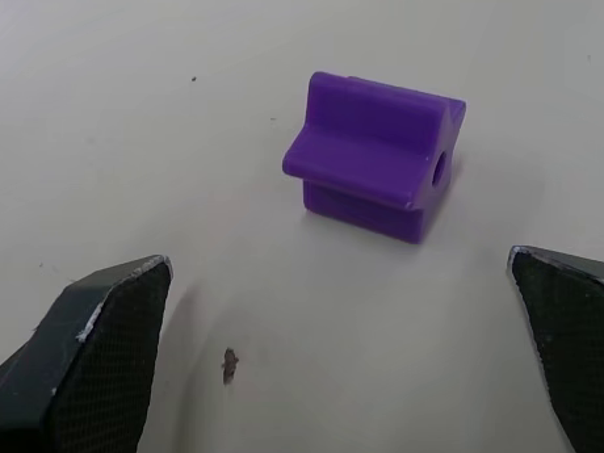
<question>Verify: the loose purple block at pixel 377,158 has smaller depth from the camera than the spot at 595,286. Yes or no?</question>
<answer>no</answer>
